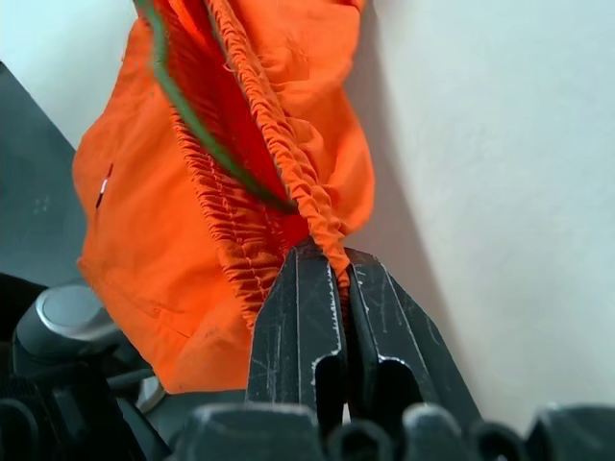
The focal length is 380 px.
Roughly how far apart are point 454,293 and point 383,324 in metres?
0.160

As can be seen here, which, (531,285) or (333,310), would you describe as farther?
(531,285)

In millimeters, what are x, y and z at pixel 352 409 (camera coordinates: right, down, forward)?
(8, 30, 63)

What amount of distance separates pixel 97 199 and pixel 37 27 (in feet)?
1.110

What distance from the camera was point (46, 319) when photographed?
386 mm

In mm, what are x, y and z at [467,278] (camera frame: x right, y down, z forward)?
(90, 26, 208)

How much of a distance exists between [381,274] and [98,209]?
8.25 inches

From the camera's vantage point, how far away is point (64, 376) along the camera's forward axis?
1.253 feet

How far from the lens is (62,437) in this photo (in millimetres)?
333

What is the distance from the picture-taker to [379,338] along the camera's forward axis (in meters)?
0.061

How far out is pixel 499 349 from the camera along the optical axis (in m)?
0.191

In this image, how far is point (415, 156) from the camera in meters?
0.240

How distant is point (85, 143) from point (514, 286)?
0.273 meters

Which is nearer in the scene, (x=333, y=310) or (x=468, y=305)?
(x=333, y=310)

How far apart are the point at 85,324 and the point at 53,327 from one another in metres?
0.028

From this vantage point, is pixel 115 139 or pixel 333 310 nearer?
pixel 333 310

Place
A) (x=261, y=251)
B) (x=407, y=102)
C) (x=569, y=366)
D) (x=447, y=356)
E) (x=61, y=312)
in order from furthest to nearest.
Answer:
(x=61, y=312), (x=407, y=102), (x=569, y=366), (x=261, y=251), (x=447, y=356)

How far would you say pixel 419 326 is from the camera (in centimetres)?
6.5

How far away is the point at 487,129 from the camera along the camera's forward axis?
0.764 ft

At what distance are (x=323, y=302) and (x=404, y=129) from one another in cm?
20.7

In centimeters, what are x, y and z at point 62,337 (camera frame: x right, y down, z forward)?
(-24.4, 11.0, 38.3)

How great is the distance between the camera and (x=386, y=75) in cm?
26.3

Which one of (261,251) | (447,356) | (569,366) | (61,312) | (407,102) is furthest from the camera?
(61,312)
